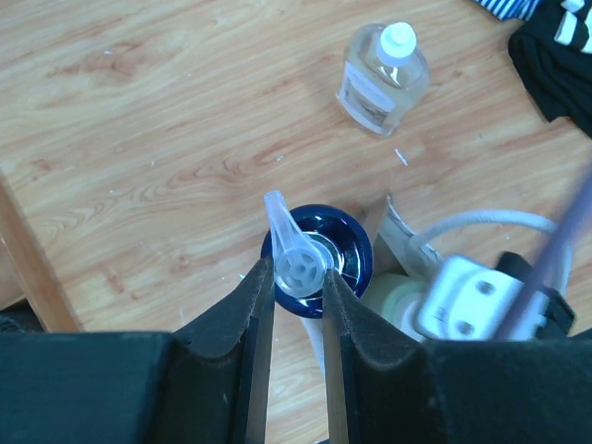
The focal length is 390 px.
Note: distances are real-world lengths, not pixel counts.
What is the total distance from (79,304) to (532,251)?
58.3cm

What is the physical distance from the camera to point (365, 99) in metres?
0.409

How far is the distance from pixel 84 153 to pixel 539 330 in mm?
527

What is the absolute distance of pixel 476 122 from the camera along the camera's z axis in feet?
1.636

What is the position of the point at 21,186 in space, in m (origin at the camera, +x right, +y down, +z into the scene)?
(-0.358, -0.046, 0.504)

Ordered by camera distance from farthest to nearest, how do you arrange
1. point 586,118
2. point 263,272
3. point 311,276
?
point 586,118
point 311,276
point 263,272

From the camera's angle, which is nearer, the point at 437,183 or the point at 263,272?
the point at 263,272

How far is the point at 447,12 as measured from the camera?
0.508 meters

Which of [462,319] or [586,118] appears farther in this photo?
[586,118]

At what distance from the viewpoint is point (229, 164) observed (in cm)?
50.1

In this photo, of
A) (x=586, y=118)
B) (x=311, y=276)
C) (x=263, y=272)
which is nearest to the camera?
(x=263, y=272)

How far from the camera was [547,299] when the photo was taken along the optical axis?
0.762 feet

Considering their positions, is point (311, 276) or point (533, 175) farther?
point (533, 175)

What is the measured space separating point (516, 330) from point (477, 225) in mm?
358

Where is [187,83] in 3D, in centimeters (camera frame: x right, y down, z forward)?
(-14.1, -18.1, 50.9)

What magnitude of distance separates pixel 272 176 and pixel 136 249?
0.647 ft

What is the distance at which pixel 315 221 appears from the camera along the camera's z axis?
0.580 ft

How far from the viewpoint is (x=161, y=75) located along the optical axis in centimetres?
51.0

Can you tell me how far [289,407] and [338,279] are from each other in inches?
16.40

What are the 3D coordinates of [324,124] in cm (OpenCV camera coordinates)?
(3.7, -12.6, 50.2)

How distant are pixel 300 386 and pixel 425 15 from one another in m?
0.508

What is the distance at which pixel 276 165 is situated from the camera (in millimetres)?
500

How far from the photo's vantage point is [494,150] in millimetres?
496
